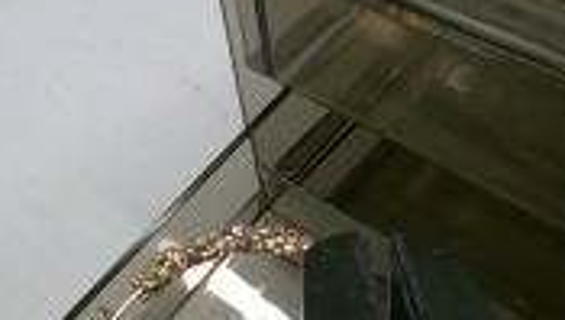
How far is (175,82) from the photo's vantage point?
10.16 inches

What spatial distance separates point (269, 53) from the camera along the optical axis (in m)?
0.140

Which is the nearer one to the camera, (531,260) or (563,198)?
(563,198)

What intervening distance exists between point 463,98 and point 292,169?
0.064m

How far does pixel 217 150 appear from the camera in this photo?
234 millimetres

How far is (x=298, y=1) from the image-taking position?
125mm

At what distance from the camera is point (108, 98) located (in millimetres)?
256

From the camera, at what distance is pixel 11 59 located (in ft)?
0.903

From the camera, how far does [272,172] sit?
16.3 centimetres

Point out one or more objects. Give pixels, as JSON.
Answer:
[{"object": "gold chain", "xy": [188, 260]}]

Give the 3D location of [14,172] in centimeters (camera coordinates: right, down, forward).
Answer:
(-8.8, 0.5, 23.7)

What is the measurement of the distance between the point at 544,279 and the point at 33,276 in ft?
0.481

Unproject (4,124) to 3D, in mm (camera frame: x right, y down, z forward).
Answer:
(-97, -12, 253)

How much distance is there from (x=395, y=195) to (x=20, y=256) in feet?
0.375

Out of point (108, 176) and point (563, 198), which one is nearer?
point (563, 198)

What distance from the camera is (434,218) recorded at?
20.3cm

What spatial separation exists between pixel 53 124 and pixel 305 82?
140 mm
